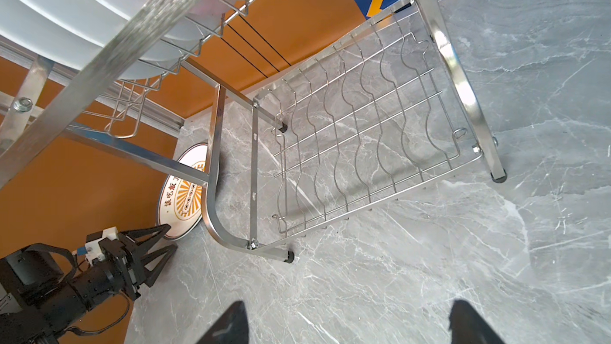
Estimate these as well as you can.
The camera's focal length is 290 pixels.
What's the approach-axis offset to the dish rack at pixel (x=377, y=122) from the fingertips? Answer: 14.3 inches.
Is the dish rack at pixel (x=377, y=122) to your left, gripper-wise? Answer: Nope.
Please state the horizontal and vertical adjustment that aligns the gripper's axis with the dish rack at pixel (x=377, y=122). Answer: Right 2.0 inches, down 3.3 inches.
